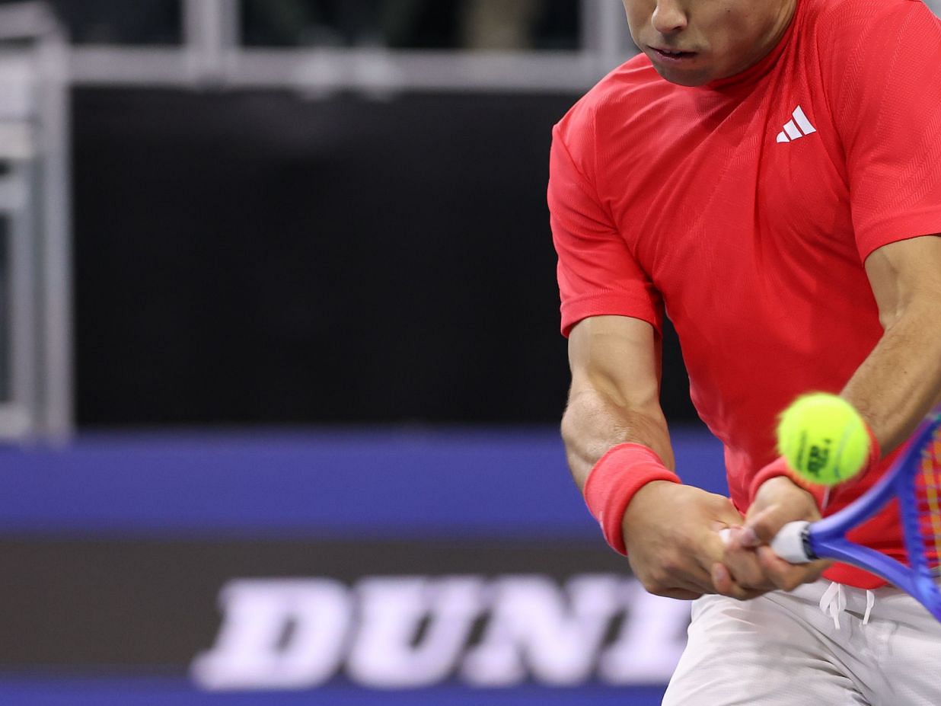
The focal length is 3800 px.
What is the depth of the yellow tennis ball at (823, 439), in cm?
559.4
